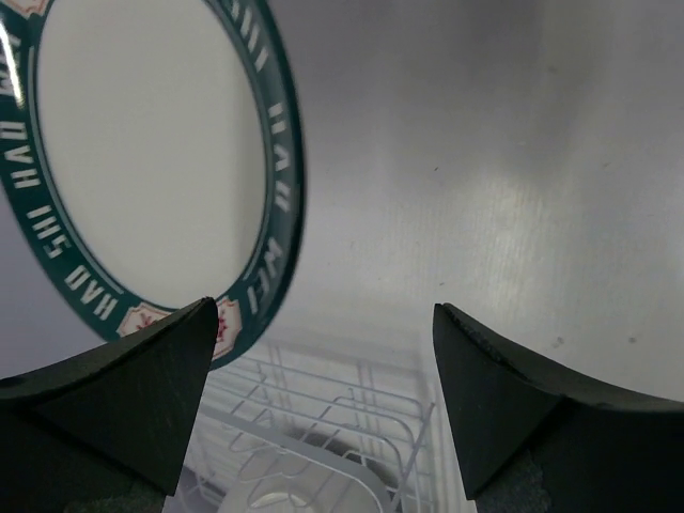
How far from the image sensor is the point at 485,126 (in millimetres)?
246

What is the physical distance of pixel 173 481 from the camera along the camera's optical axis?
0.114 m

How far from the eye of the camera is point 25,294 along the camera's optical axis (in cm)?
55.1

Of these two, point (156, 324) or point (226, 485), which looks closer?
point (156, 324)

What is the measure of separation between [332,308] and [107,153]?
0.710ft

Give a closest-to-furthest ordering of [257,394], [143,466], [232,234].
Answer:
[143,466], [232,234], [257,394]

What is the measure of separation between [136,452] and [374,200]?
0.241 metres

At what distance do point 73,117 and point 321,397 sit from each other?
1.044 feet

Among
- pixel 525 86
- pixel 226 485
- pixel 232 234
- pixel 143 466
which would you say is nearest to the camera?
pixel 143 466

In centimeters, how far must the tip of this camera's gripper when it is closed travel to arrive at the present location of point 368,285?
18.9

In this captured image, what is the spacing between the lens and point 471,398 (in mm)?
105

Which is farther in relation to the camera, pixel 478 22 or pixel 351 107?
pixel 351 107

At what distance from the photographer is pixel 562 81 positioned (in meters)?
0.217

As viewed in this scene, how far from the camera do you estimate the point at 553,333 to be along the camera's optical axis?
0.874 ft

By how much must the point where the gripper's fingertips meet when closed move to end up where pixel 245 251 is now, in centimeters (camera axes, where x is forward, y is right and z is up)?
(2.4, -3.3, 2.1)

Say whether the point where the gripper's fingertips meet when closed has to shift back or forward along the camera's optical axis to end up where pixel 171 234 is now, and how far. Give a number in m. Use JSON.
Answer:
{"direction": "forward", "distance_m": 0.052}

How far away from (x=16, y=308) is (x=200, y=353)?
0.565 meters

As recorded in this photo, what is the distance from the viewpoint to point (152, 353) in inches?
3.91

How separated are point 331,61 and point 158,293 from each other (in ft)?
0.626

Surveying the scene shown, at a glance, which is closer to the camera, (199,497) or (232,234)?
(232,234)

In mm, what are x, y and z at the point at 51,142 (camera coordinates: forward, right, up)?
(218, -152, 61)

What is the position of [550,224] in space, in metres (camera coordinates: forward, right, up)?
(0.245, 0.124, 0.020)

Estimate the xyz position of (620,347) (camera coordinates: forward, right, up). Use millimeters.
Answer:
(247, 167, -53)

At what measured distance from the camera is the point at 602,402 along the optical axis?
0.064 metres

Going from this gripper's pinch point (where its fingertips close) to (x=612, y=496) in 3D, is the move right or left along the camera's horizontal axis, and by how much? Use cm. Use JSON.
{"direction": "right", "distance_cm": 4.3}

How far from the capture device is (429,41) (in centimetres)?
24.7

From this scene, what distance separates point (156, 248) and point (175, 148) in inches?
2.06
